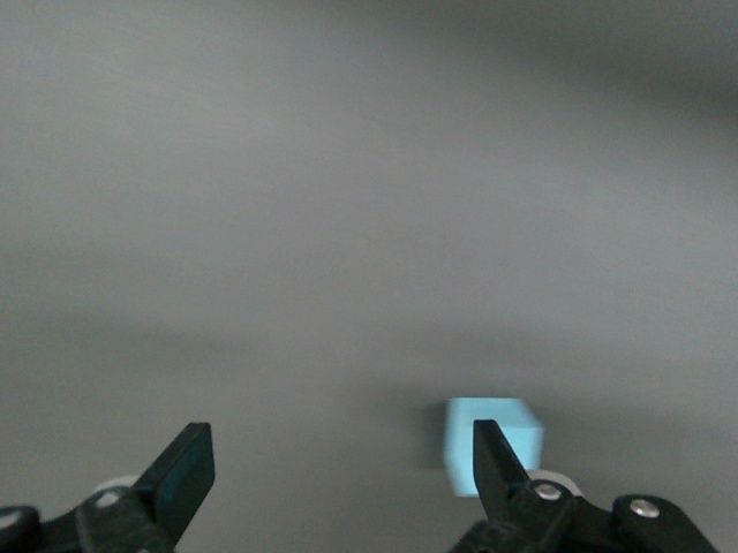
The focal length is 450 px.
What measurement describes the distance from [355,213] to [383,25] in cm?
15.5

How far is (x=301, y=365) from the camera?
41.0cm

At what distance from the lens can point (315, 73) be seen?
37.0 centimetres

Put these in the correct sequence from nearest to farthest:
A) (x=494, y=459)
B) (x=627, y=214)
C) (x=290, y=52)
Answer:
(x=494, y=459) < (x=290, y=52) < (x=627, y=214)

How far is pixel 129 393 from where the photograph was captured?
409mm

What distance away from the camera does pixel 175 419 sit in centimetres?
41.5

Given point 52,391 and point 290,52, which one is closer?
point 290,52

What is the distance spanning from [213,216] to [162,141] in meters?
0.075

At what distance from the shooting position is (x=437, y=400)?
42.0 cm

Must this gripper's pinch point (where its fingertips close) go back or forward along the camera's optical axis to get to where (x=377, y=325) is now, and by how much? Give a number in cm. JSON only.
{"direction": "forward", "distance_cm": 24.2}

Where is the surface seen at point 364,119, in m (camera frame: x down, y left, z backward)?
(-0.137, 0.006, -0.377)

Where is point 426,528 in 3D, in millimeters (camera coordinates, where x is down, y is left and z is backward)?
(246, -53, -442)

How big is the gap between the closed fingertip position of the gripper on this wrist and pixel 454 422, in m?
0.250

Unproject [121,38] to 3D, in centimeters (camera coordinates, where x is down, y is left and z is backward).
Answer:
(-19.8, 20.4, -36.0)

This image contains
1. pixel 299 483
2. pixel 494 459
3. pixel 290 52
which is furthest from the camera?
pixel 299 483

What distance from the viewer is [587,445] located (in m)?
0.433

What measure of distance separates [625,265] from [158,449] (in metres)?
0.467

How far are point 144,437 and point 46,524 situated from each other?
35.2 cm

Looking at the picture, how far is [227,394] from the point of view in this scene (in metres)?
0.412

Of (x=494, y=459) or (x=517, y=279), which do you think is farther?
(x=517, y=279)

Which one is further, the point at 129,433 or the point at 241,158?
the point at 129,433

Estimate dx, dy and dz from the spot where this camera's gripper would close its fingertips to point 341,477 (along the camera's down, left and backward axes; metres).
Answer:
(0.127, 0.019, -0.266)

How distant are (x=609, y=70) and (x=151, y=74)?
1.259ft

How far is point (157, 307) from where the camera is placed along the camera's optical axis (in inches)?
15.63

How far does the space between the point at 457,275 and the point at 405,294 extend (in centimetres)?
4.9

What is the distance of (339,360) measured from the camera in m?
0.411

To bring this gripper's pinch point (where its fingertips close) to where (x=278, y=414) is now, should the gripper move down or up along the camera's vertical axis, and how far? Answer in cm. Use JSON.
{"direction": "down", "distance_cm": 6.2}
